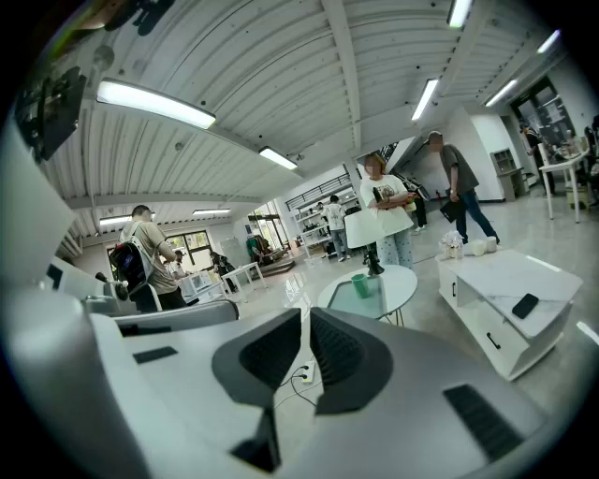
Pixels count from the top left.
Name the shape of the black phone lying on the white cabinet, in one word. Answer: Rectangular
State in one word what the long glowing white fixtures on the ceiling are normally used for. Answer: Lighting
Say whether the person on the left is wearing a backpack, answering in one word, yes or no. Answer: Yes
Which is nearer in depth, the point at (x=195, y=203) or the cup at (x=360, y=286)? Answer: That would be the cup at (x=360, y=286).
